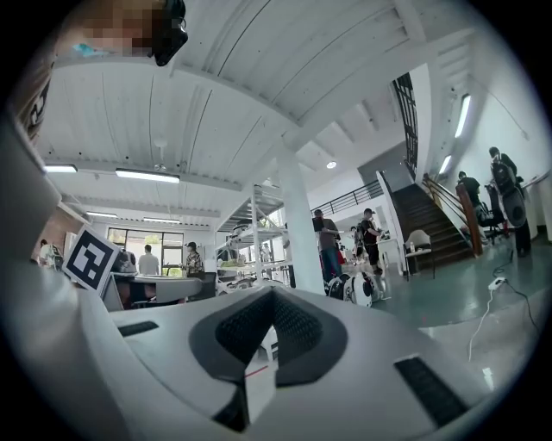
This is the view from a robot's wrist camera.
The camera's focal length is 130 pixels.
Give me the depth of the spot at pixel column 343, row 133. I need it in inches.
approximately 183.1 in
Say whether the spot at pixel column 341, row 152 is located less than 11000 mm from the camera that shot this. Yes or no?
yes
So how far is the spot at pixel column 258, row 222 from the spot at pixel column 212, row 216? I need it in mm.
approximately 3065 mm
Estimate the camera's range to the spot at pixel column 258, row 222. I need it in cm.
approximately 141.3 cm
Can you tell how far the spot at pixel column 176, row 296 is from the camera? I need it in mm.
approximately 131 mm
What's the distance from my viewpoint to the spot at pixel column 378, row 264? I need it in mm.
approximately 2162 mm
